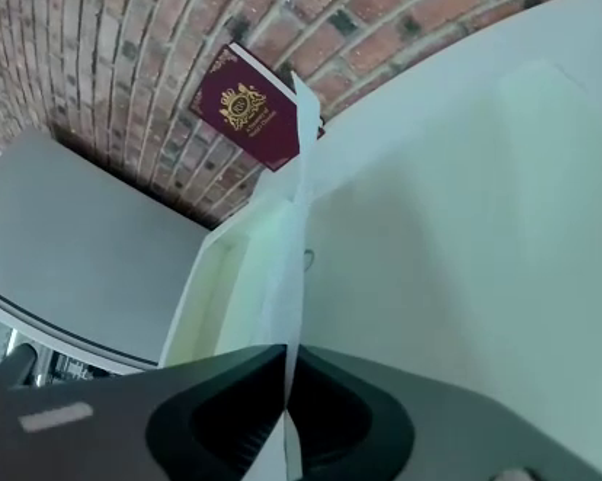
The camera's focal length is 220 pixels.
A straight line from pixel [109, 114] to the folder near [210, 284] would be 54.0 centimetres long.
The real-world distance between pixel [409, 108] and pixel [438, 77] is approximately 5.9 centimetres.
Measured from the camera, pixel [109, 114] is 40.9 centimetres away.
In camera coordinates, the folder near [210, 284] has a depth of 37.1 centimetres.
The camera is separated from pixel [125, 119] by 42.9 centimetres.
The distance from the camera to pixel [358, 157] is 26.0 centimetres.
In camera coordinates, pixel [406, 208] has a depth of 17.8 centimetres.
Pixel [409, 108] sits 22.8 centimetres from the camera.
